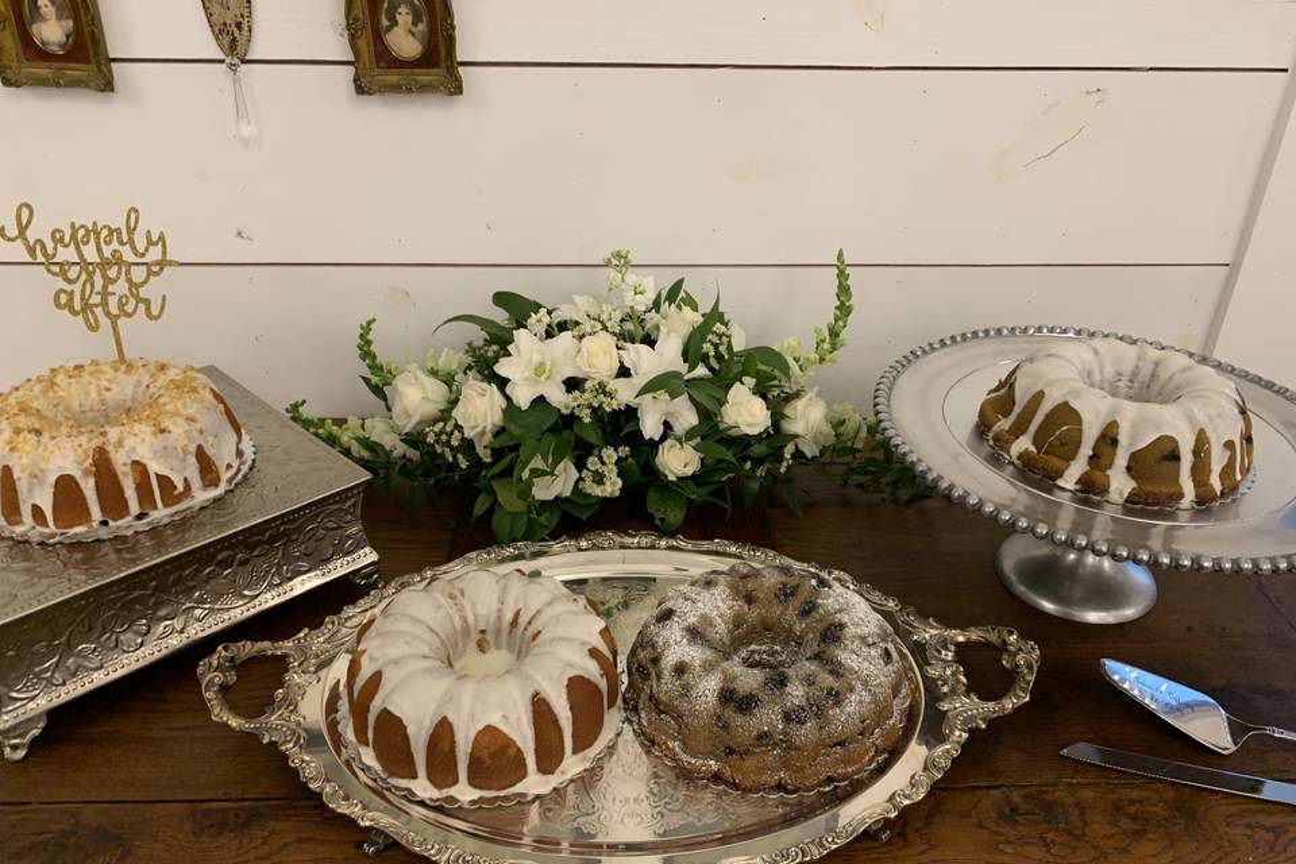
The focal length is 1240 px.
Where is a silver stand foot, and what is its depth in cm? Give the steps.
Position in the image: (1075, 582)
Opposite edges: (995, 560), (1154, 604)
Apparent size = sqrt((1154 - 995)^2 + (604 - 560)^2) = 165 px
Actual size: about 16.1 cm
Distance = focal length * actual size / apparent size = 1240 * 16.1 / 165 = 121.0 cm
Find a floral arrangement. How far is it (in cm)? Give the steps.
Position in the image: (612, 412)
Opposite edges: (293, 412), (871, 423)
Apparent size = sqrt((871 - 293)^2 + (423 - 412)^2) = 578 px
Actual size: about 58.4 cm
Distance = focal length * actual size / apparent size = 1240 * 58.4 / 578 = 125.3 cm
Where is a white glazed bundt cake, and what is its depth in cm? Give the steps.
Position in the image: (482, 689)
Opposite edges: (347, 708), (614, 670)
Apparent size = sqrt((614 - 347)^2 + (708 - 670)^2) = 270 px
Actual size: about 21.4 cm
Distance = focal length * actual size / apparent size = 1240 * 21.4 / 270 = 98.3 cm
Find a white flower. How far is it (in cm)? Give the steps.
Position in the image: (658, 400)
Opposite edges: (647, 346), (660, 436)
Apparent size = sqrt((660 - 647)^2 + (436 - 346)^2) = 91 px
Actual size: about 8.9 cm
Distance = focal length * actual size / apparent size = 1240 * 8.9 / 91 = 121.3 cm
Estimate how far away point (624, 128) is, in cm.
129.8
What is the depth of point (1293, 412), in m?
1.23
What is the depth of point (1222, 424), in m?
1.10
